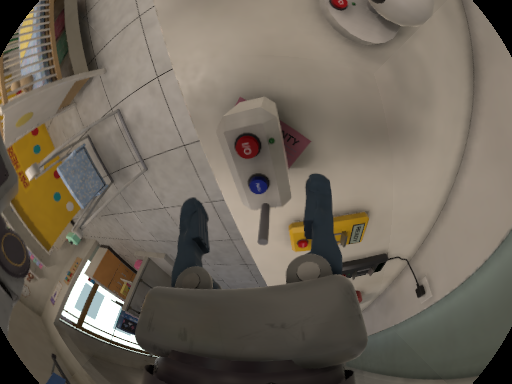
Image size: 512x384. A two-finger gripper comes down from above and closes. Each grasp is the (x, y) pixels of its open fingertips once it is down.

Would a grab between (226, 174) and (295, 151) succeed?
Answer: Yes

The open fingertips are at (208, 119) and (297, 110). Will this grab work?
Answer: No

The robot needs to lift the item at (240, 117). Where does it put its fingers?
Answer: [[221, 164], [294, 151]]

